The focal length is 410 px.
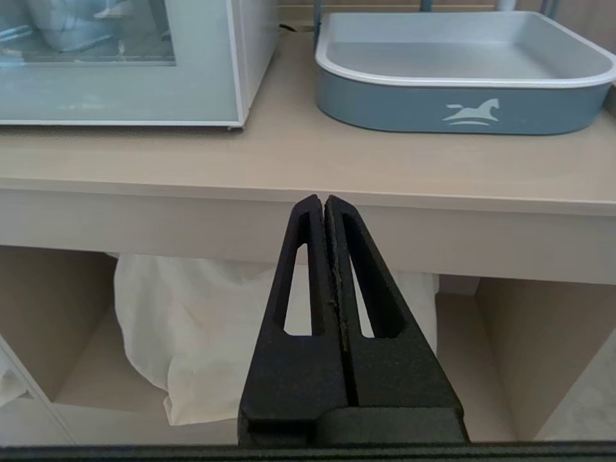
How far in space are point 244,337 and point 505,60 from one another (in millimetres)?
596

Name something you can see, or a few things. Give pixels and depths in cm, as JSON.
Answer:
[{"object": "counter", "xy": [287, 167], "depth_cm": 41.5}]

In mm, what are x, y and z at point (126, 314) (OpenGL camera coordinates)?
(-300, -137, -673)

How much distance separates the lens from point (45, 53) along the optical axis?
41.8 cm

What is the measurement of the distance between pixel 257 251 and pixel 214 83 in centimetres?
17.9

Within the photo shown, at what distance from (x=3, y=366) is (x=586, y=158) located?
37.54 inches

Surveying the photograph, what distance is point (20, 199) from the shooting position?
0.421m

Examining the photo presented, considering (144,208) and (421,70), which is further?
(421,70)

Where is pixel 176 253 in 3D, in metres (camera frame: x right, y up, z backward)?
(-0.147, -0.025, -0.457)

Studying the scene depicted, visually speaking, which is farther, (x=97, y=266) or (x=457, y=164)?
(x=97, y=266)

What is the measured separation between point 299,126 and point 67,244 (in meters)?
0.300

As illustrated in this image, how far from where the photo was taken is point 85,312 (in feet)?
2.691

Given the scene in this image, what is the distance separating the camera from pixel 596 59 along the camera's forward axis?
512mm

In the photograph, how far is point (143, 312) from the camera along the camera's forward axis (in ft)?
2.195

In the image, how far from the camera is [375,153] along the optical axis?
43.9 cm

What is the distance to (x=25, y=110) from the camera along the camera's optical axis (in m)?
0.453

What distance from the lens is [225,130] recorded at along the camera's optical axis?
0.479m

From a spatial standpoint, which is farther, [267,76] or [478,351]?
[478,351]
